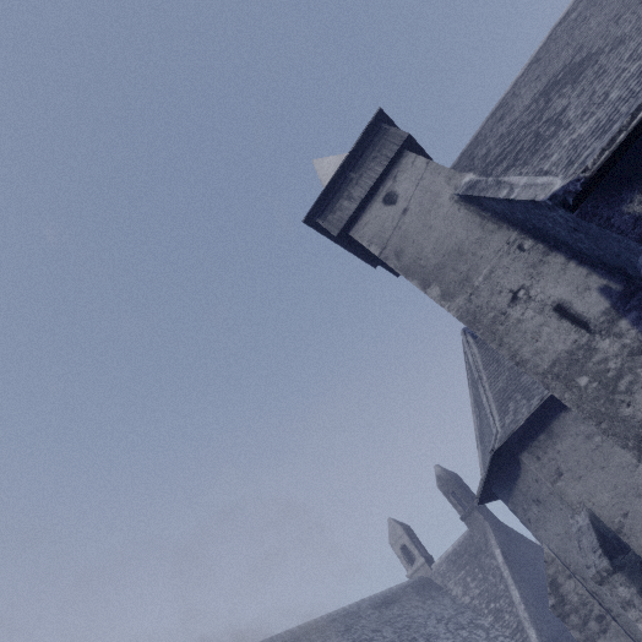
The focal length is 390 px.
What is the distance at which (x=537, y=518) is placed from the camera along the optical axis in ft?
40.6

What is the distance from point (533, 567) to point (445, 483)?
629 cm

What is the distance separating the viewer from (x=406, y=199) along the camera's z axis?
11.3 meters

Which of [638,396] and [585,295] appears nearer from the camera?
[638,396]

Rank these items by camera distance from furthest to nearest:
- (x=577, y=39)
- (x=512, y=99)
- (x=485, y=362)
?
(x=485, y=362), (x=512, y=99), (x=577, y=39)

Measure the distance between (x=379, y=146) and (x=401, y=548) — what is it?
28.2m

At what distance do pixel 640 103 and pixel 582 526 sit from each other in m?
9.65

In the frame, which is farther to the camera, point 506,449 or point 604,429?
point 506,449

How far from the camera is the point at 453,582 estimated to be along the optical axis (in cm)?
2519

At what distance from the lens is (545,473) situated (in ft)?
36.3

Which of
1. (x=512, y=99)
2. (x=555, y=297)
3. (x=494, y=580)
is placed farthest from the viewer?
(x=494, y=580)

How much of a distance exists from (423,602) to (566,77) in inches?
1017

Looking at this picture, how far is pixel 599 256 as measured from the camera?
7.02 m

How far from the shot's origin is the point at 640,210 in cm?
534

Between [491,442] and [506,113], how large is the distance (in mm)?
9325

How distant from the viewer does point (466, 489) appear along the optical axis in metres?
28.0

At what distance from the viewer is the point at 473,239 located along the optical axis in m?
9.55

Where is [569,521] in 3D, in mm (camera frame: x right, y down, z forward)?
(6606, 5249, 10944)

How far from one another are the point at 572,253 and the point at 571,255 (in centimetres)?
5

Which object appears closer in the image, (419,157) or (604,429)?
(604,429)

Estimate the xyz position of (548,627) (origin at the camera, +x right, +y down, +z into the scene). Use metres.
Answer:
(10.65, 14.21, 19.52)

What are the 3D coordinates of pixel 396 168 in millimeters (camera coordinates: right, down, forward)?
(2350, -4740, 11864)

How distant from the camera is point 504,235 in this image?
9053 millimetres
